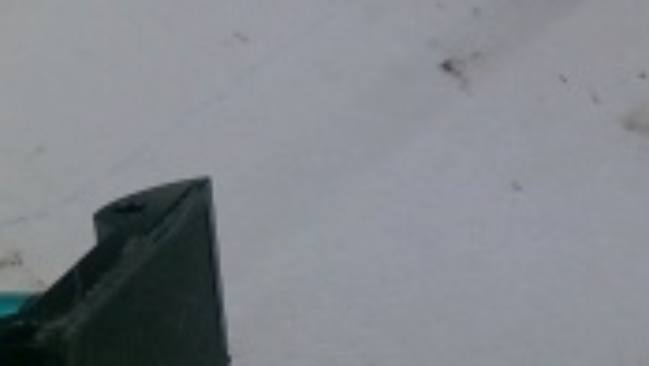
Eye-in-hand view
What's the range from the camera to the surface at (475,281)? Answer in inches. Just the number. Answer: 6.7
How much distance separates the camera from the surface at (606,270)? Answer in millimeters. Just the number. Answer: 170
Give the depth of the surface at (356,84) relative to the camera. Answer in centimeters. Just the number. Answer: 21.5
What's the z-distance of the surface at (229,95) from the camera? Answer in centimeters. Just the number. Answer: 21.5
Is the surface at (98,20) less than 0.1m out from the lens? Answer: nope
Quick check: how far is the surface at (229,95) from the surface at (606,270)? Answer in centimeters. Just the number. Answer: 10.5
